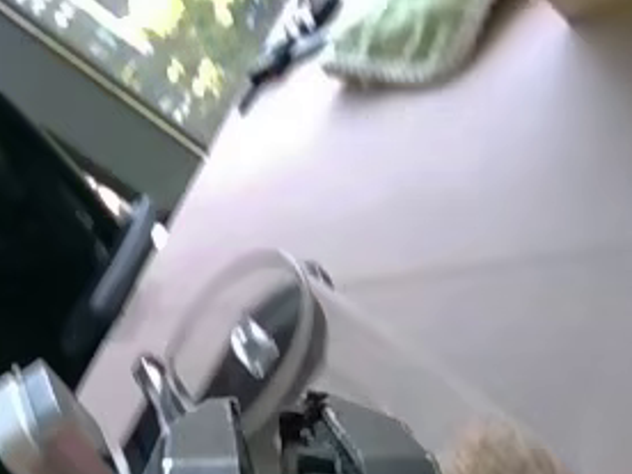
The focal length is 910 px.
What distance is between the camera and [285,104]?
2.507ft

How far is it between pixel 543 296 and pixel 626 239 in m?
0.037

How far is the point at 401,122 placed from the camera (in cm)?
57.3

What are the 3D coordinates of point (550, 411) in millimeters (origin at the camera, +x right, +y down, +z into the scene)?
(84, 64, 339)

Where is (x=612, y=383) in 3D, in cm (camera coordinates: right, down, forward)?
(10.1, 5.1, 32.6)

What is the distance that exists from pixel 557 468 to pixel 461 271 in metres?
0.135

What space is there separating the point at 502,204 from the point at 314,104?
0.295m

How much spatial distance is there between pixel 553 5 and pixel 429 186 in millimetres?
104

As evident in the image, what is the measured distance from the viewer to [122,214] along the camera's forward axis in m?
1.084

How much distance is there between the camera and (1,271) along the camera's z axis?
1006 mm

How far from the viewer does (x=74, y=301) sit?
1038 mm

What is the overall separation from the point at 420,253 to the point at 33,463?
9.72 inches

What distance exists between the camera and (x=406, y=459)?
0.263 ft

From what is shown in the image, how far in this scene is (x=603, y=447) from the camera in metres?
0.312

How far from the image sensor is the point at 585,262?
375 millimetres

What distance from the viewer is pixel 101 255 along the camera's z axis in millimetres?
1046

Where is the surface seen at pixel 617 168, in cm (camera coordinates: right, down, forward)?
(12.0, -2.6, 39.3)
